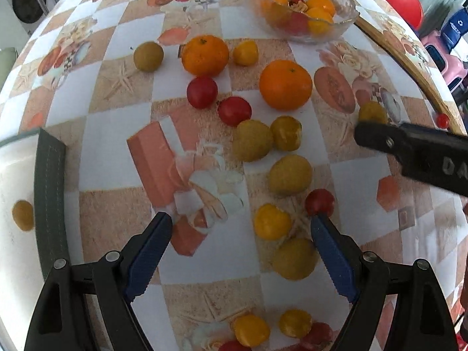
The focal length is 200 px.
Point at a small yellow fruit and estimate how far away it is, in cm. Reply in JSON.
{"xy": [272, 223], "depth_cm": 10.8}
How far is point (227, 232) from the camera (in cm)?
12.1
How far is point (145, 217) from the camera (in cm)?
11.9
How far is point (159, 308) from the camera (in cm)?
10.0
